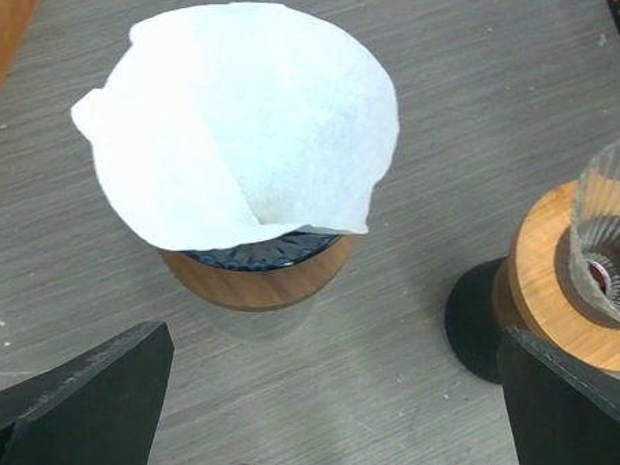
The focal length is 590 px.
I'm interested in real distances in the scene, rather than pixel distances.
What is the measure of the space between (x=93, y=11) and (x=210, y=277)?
31.9cm

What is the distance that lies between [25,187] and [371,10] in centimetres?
30.8

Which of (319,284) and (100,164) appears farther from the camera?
(319,284)

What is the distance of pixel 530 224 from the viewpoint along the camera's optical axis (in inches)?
11.39

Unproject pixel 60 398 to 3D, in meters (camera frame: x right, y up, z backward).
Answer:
(-0.040, -0.027, -0.094)

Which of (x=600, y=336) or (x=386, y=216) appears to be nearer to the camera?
(x=600, y=336)

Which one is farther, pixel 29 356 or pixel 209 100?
pixel 29 356

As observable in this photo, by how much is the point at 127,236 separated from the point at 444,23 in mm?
315

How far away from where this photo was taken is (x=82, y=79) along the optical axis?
465 millimetres

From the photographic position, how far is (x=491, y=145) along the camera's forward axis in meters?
0.47

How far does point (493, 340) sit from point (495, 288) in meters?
0.06

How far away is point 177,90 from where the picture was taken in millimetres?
217

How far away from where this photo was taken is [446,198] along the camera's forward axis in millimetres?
451

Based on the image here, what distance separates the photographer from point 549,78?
496mm

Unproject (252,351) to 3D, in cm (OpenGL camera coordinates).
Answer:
(-3.9, -8.1, -40.2)

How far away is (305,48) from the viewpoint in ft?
0.74

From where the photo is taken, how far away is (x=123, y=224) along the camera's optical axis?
42.7cm

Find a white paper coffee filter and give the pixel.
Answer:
[241,123]
